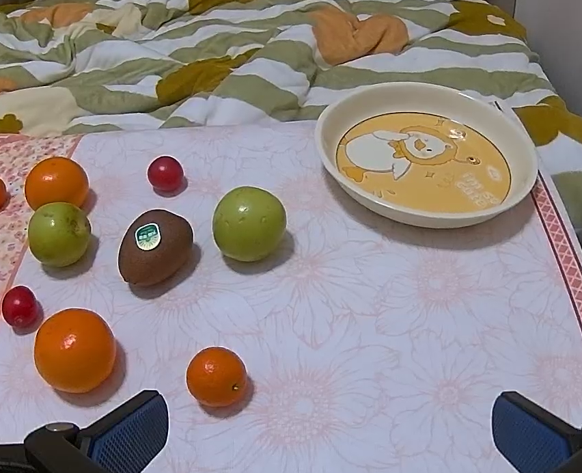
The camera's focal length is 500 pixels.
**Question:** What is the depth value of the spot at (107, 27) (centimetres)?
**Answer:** About 110.9cm.

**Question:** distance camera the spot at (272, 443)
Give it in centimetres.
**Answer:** Estimated at 29.0cm.

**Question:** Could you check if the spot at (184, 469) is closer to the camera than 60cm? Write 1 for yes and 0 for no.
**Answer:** 1

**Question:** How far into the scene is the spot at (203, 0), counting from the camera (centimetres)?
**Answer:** Estimated at 119.5cm.

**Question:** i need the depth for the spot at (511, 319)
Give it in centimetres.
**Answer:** About 34.3cm from the camera.

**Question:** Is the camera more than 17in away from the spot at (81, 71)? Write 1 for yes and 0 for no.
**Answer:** 1

